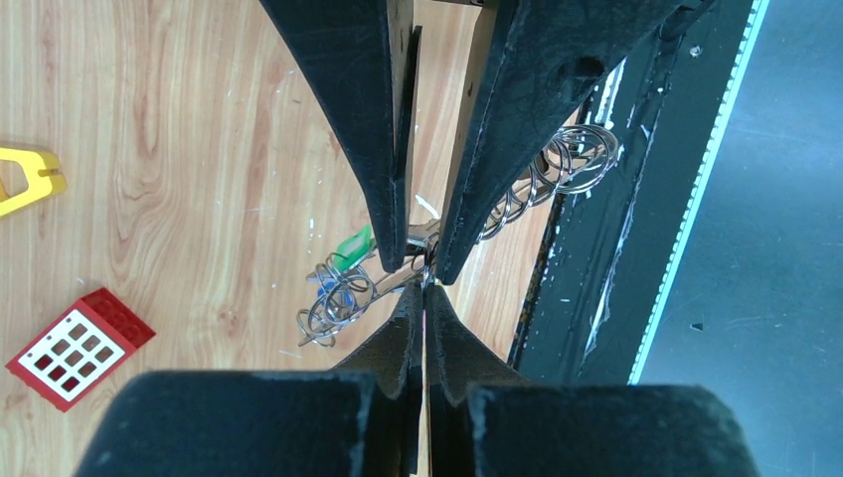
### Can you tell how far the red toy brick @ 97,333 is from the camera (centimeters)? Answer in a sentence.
The red toy brick @ 97,333 is at a depth of 36.9 cm.

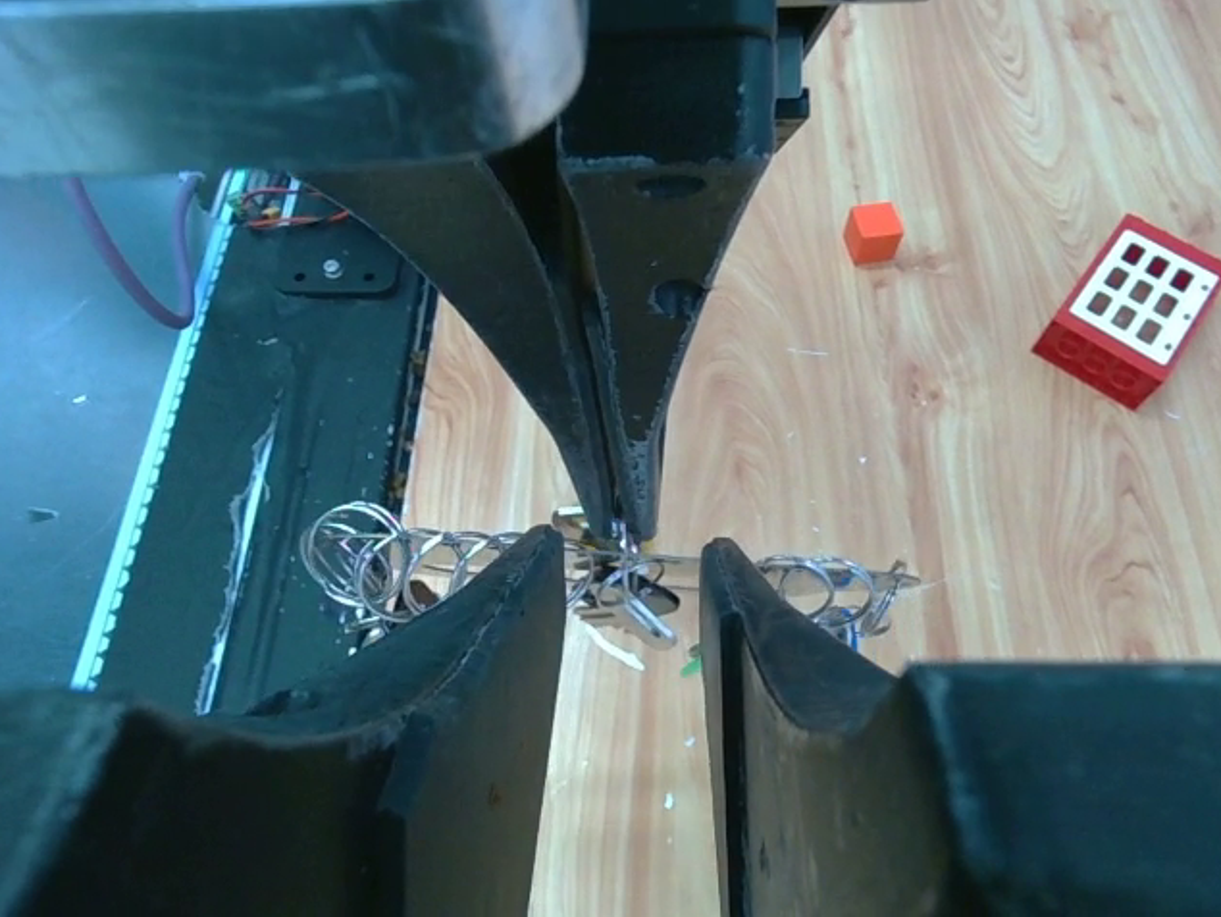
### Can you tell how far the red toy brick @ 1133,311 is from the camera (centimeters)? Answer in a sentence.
The red toy brick @ 1133,311 is at a depth of 43.9 cm.

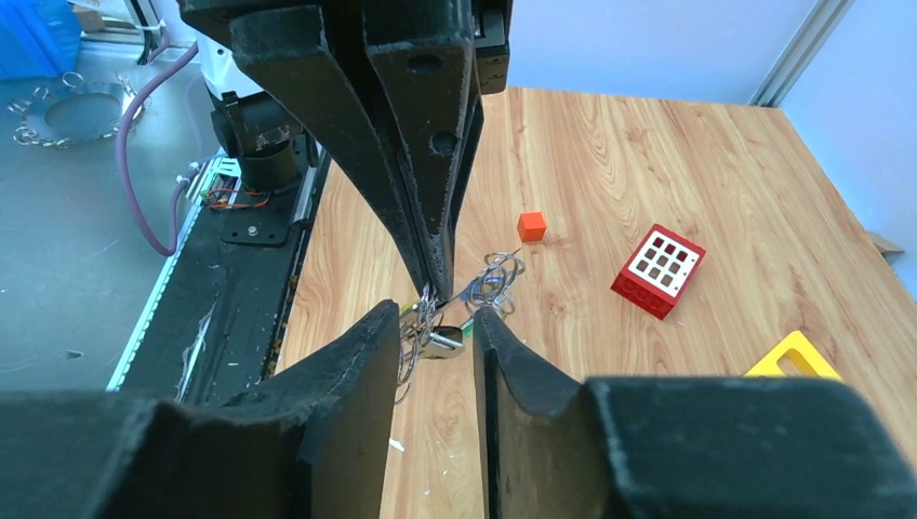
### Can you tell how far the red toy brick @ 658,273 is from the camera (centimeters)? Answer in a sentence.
The red toy brick @ 658,273 is at a depth of 49.4 cm.

